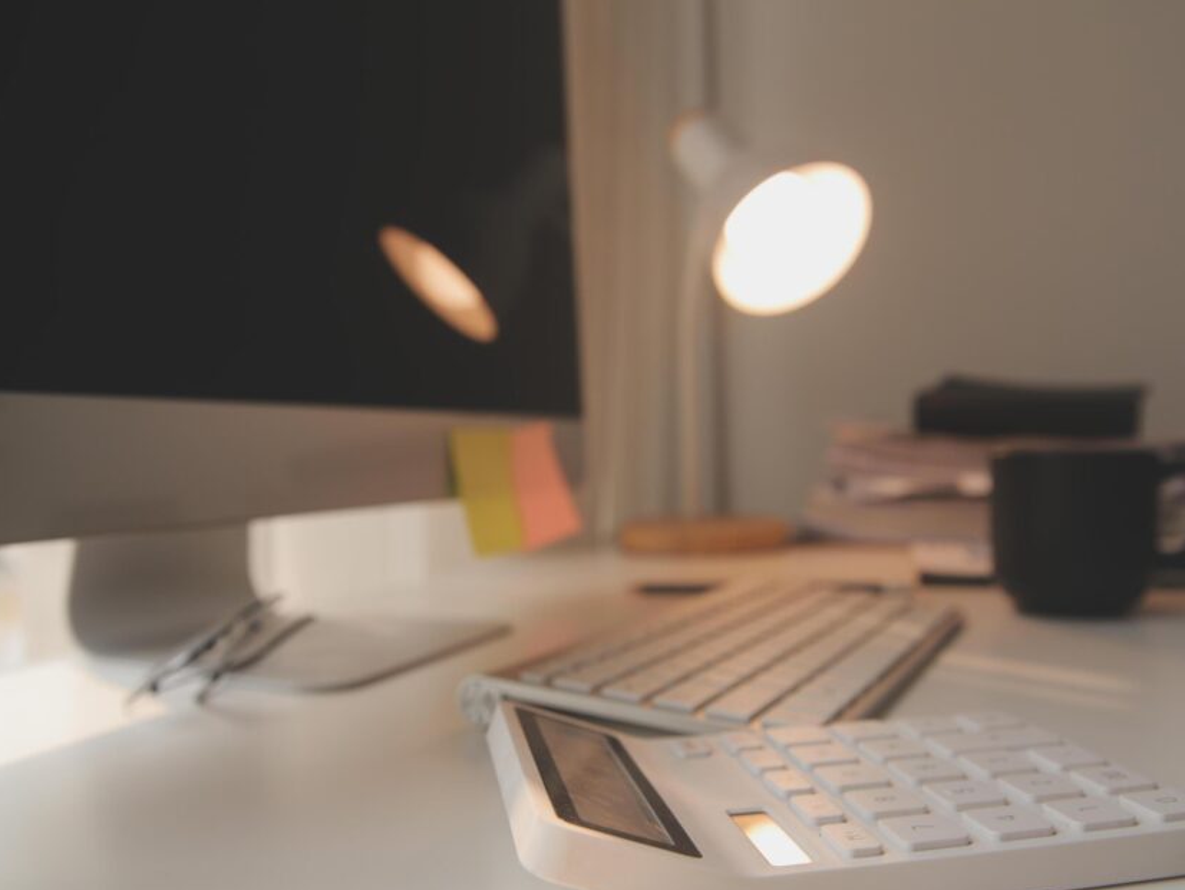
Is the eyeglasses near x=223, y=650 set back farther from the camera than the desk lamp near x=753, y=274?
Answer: no
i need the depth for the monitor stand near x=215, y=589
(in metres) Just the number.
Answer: 0.544
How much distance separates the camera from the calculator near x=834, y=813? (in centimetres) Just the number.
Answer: 28.5
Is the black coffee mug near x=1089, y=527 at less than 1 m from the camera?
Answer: yes
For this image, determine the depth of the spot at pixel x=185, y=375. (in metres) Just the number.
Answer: 0.421
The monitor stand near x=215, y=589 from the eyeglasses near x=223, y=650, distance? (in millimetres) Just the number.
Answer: 87
